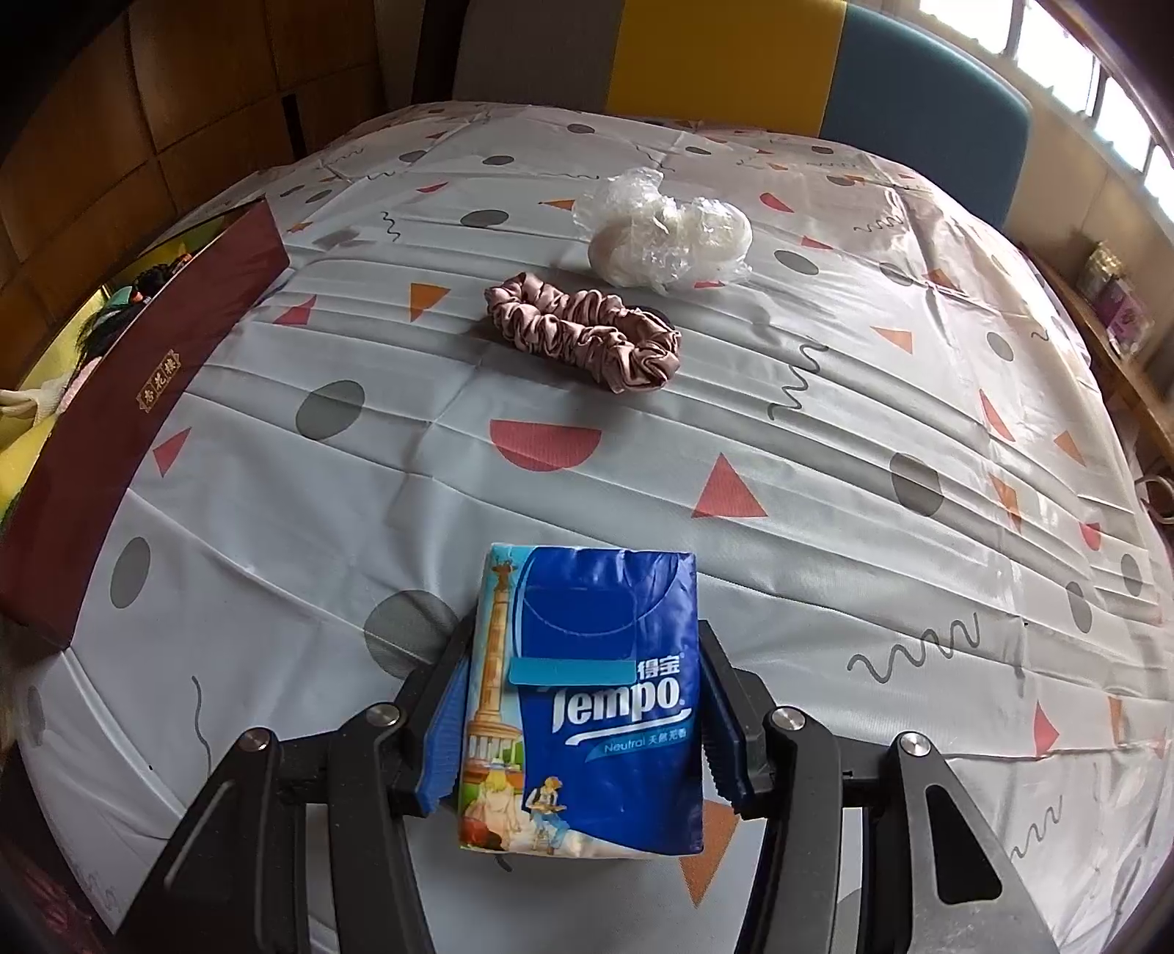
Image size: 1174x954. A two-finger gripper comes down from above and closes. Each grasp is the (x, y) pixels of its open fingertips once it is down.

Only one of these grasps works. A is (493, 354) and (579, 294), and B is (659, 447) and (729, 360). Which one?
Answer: A

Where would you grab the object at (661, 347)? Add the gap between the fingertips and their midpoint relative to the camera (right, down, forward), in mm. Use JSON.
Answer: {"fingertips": [[584, 433], [696, 334]], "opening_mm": 75, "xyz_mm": [24, -50, 161]}

